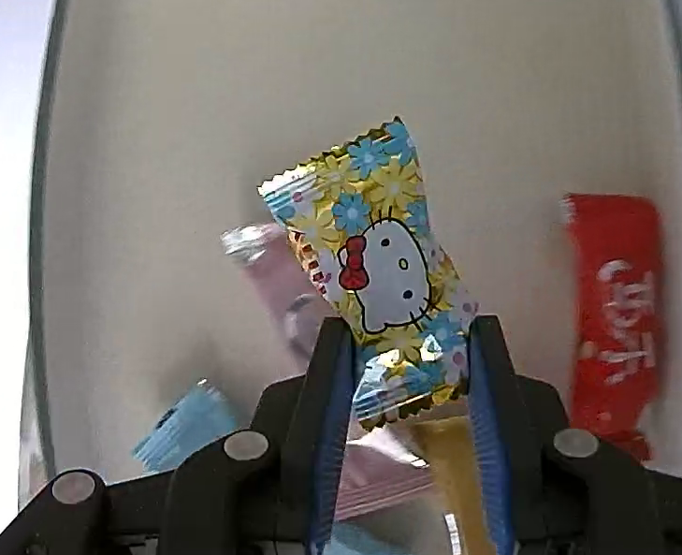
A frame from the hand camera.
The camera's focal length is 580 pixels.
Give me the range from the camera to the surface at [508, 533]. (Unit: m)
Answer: Roughly 0.069 m.
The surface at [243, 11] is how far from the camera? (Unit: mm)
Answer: Looks like 188 mm.
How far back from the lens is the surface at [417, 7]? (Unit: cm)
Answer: Depth: 18.6 cm.
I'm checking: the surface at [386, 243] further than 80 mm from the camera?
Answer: Yes
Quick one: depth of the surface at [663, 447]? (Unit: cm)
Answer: 17.2 cm, roughly.
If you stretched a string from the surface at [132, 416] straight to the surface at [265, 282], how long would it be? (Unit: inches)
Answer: That's roughly 2.8 in.
